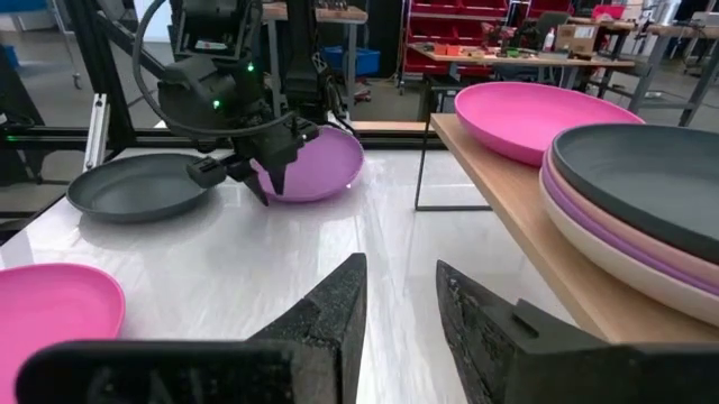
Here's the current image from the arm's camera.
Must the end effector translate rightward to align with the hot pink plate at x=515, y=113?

Yep.

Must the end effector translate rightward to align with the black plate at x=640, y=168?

Yep.

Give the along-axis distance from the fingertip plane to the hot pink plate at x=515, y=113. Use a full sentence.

Along the gripper's pointing direction, the hot pink plate at x=515, y=113 lies ahead of the fingertips by 34 centimeters.

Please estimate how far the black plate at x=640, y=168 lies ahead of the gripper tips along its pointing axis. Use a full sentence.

The along-axis distance from the fingertips to the black plate at x=640, y=168 works out to 16 centimeters.

